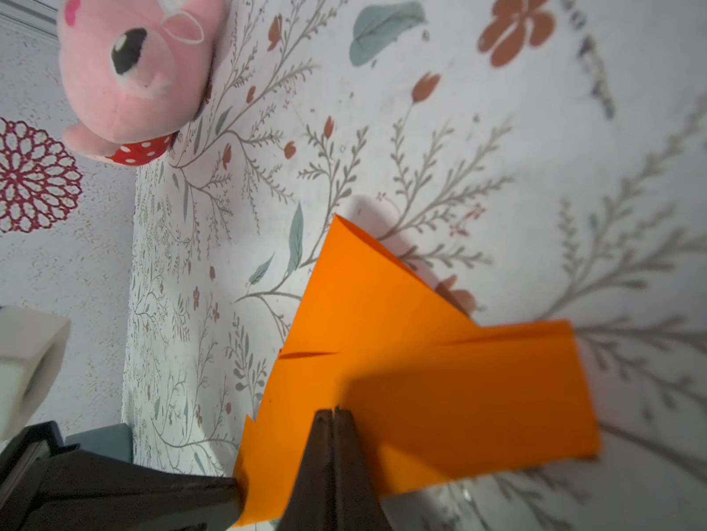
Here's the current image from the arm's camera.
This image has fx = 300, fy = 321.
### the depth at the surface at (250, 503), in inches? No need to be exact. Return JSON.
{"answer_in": 6}

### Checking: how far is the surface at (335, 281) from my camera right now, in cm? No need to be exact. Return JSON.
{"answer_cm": 10}

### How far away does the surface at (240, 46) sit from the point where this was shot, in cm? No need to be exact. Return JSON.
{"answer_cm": 18}

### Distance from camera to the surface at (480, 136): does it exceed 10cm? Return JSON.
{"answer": false}

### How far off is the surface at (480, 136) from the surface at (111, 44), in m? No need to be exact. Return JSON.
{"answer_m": 0.22}

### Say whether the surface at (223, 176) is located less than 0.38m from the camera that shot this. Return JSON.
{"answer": true}

